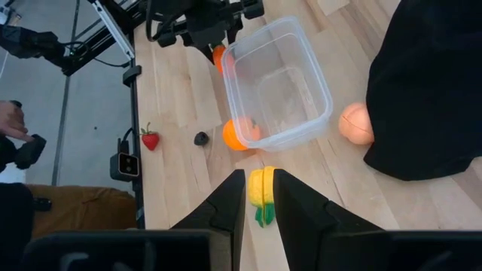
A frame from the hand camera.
(1) Forward gap along the tool axis between gripper tips and the peach-coloured ball?
Solution: 18.3 centimeters.
(2) Tell me how much farther the gripper must advance to line up with the strawberry.
Solution: 35.2 centimeters.
(3) Please say if the strawberry is on the left or right of the tool.
Solution: Left.
(4) left or right to line up w/ the peach-coloured ball?
Solution: Right.
